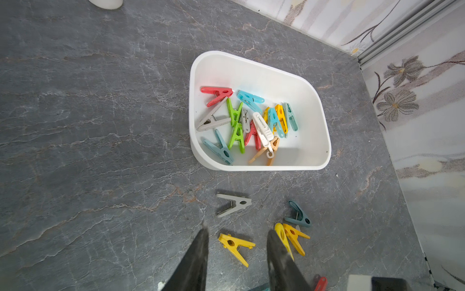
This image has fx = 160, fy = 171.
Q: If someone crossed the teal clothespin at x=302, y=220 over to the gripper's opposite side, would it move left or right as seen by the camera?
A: Left.
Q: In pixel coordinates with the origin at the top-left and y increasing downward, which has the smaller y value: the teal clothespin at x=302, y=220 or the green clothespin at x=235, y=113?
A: The green clothespin.
